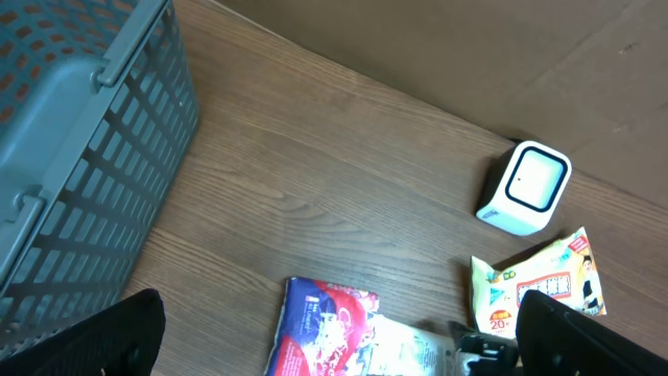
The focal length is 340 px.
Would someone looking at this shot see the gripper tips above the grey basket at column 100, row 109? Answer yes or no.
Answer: no
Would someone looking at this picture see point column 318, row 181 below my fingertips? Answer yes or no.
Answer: no
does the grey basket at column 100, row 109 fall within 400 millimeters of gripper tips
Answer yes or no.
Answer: yes
